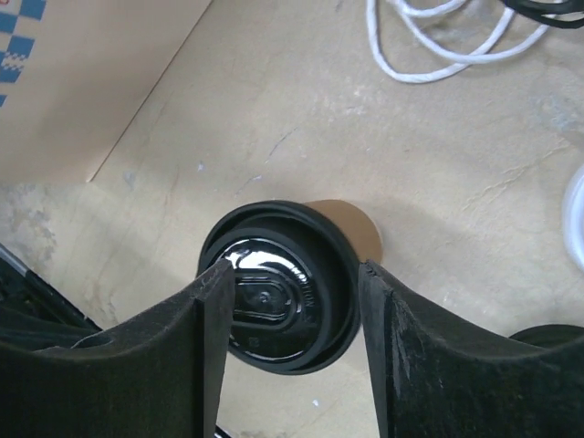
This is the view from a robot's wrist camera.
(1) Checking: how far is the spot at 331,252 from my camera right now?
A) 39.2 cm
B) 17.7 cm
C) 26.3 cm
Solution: B) 17.7 cm
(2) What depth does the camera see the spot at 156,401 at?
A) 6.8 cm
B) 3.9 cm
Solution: A) 6.8 cm
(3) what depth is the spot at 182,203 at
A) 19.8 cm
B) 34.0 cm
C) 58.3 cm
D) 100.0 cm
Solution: B) 34.0 cm
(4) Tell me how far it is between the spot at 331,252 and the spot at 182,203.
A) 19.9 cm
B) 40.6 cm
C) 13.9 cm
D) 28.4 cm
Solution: A) 19.9 cm
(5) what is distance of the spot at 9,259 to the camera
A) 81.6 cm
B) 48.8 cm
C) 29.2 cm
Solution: B) 48.8 cm
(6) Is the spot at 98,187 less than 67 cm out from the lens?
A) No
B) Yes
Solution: B) Yes
